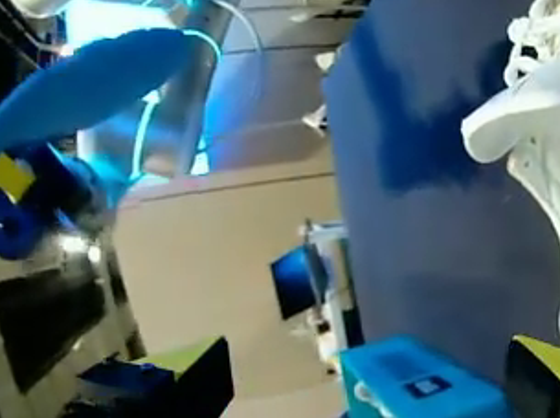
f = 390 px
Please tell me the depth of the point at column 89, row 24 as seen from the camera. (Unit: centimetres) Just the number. 154.3
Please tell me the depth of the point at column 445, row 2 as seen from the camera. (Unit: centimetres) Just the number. 40.3
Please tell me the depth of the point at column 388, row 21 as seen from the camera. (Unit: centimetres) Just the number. 57.3
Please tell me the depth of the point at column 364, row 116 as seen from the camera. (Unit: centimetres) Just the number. 76.7
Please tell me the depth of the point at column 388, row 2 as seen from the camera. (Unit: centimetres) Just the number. 56.0
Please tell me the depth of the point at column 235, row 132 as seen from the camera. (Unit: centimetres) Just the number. 226.7
